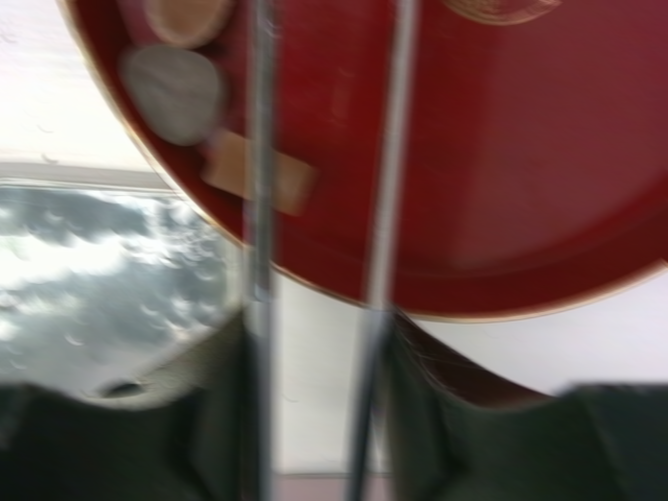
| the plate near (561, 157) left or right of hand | Right. |
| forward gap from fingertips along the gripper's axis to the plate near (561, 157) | 2.8 in. |
